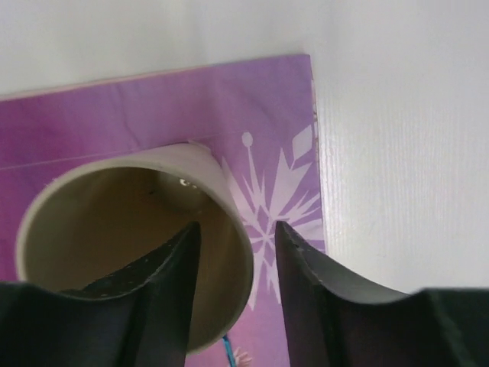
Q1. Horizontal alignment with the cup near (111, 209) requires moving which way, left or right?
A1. left

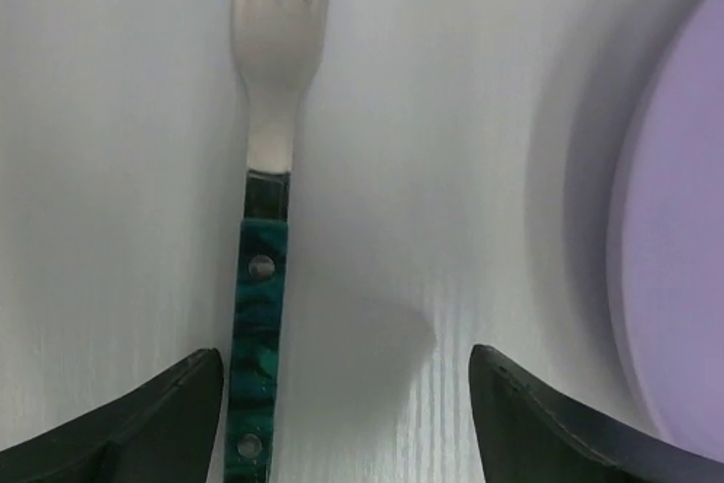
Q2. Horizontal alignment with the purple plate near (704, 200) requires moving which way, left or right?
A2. right

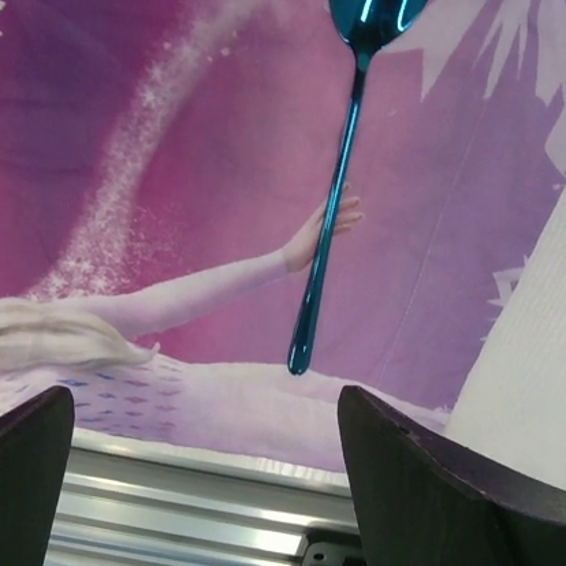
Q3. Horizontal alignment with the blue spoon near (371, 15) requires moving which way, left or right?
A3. right

